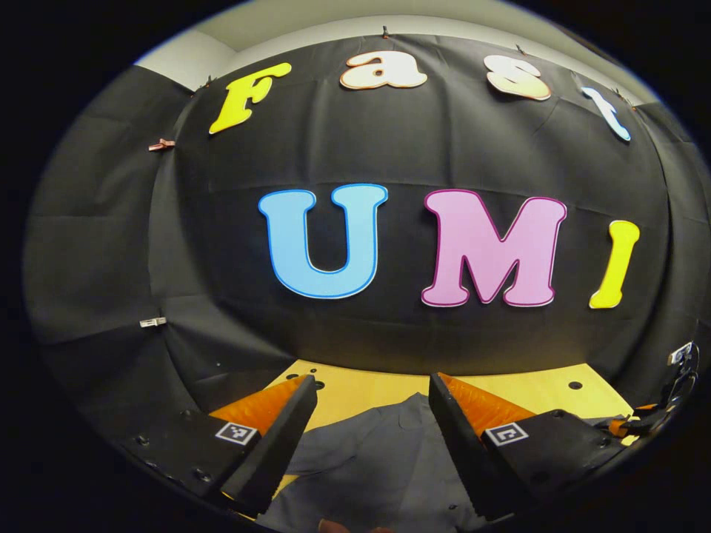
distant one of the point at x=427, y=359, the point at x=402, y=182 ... point at x=427, y=359
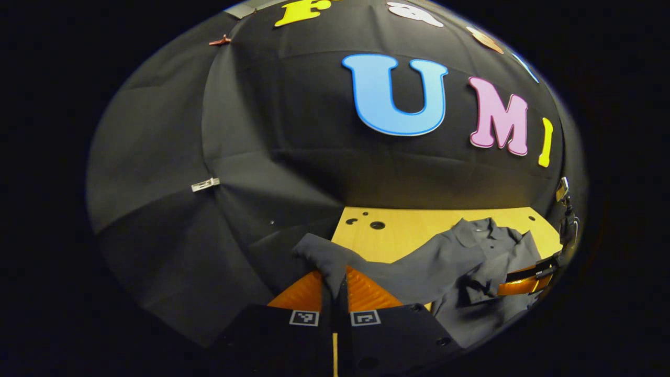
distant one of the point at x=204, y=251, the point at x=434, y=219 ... point at x=434, y=219
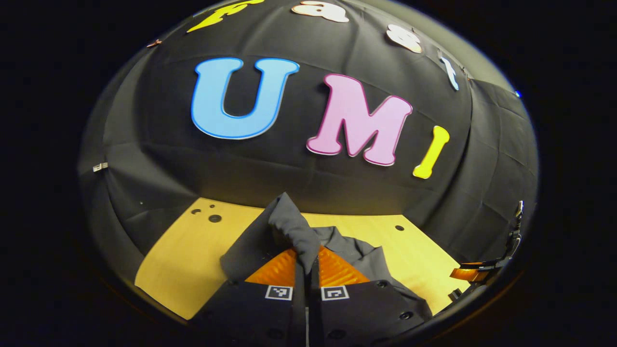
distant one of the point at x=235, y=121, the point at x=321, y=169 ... point at x=321, y=169
